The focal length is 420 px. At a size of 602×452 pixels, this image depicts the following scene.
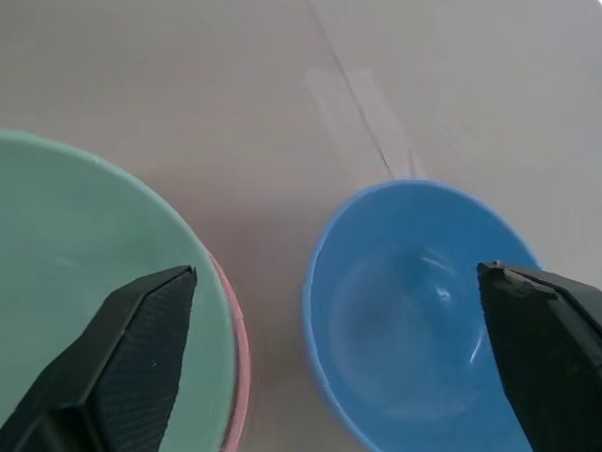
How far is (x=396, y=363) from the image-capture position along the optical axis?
221 mm

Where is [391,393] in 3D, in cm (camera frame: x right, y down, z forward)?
(4.7, 8.6, 21.1)

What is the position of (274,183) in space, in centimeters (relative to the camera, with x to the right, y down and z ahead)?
(-1.6, -2.5, 24.3)

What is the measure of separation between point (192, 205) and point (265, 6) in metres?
0.166

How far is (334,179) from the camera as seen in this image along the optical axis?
0.853 feet

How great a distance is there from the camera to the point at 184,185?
221mm

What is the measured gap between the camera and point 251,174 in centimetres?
23.9

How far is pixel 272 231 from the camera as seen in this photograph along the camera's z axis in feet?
0.754

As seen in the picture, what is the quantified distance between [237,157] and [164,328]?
0.171m

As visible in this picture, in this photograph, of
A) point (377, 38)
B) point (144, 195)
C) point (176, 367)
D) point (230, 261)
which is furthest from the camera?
point (377, 38)

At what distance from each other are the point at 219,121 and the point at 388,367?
0.553 feet

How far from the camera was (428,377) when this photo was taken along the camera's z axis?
22.5 centimetres

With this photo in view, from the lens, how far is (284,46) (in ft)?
0.941

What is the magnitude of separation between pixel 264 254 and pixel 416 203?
0.278 feet

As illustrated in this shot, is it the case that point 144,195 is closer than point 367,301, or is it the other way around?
point 144,195

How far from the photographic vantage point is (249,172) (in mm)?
239

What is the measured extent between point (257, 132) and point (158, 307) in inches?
7.38

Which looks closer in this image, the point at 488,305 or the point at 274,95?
the point at 488,305

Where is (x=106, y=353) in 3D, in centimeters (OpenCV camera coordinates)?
(-2.9, 1.9, 6.1)

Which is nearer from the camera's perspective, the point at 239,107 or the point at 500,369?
the point at 500,369

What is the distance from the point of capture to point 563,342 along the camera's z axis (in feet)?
0.216

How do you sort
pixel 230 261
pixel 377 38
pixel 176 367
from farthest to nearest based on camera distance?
1. pixel 377 38
2. pixel 230 261
3. pixel 176 367

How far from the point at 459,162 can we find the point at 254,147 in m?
0.157
